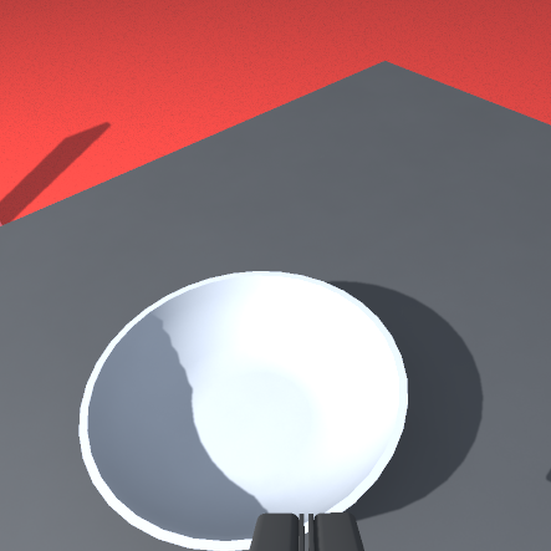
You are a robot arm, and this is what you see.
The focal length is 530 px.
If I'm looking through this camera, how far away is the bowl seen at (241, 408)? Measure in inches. ~9 in
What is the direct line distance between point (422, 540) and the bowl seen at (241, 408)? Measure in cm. ~9 cm
